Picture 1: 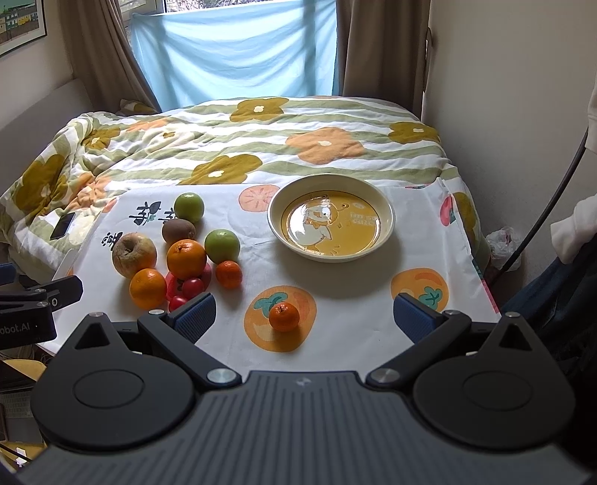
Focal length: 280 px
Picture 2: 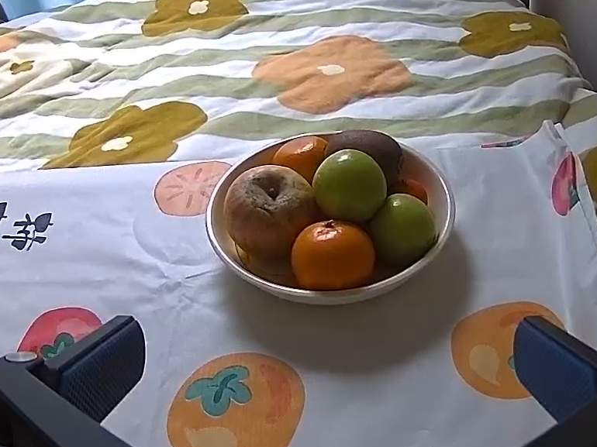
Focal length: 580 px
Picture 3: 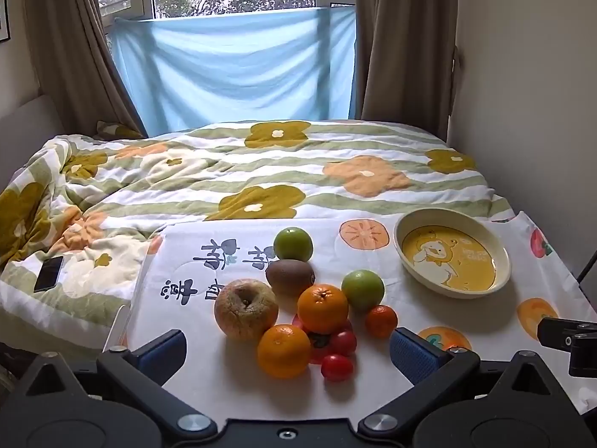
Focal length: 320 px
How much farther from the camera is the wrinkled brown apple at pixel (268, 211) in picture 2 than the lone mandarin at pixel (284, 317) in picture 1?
10.5 cm.

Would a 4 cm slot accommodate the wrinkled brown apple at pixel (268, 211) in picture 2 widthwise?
No.

